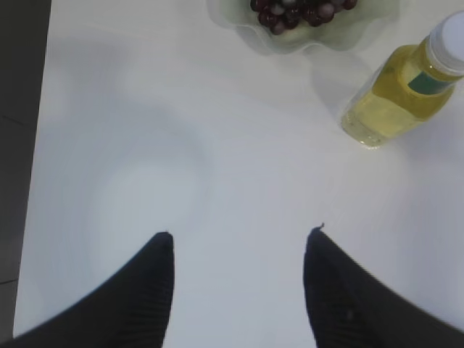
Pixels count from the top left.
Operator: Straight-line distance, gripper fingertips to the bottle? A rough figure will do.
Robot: I'd put it at 24 centimetres.
